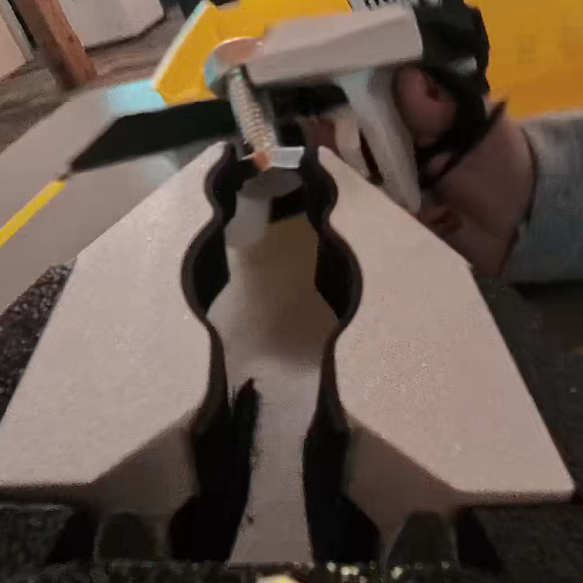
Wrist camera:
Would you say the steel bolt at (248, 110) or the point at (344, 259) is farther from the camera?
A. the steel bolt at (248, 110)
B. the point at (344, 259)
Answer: A
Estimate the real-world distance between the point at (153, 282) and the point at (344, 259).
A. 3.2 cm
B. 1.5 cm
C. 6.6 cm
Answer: A
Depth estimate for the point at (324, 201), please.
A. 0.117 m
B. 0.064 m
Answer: A
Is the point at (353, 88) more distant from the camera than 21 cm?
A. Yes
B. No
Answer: B
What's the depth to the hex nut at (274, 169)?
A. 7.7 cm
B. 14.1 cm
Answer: B
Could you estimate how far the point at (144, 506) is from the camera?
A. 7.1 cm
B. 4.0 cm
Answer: A
